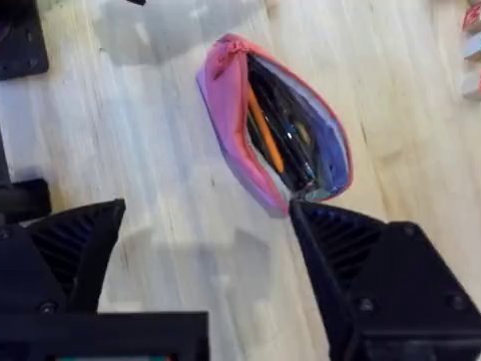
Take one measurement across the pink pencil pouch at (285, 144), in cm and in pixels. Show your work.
Actual size ≈ 22.1 cm
Opposite edges: (208, 55), (331, 197)
Size in pixels = √((331 − 208)² + (197 − 55)²) = 188 px
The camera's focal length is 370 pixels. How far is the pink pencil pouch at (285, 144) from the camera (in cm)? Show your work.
Distance = focal length × actual size ÷ size in pixels = 370 × 22.1 ÷ 188 = 43.5 cm
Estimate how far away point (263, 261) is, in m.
0.461
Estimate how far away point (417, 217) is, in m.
0.484
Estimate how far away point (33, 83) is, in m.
0.451
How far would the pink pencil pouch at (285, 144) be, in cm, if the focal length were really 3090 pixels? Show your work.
Distance = focal length × actual size ÷ size in pixels = 3090 × 22.1 ÷ 188 = 363.2 cm
